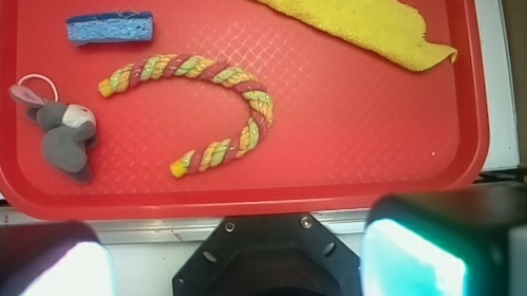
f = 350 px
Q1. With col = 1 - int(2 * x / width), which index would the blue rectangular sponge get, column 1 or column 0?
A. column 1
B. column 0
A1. A.

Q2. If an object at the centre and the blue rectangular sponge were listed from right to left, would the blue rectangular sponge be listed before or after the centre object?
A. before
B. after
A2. B.

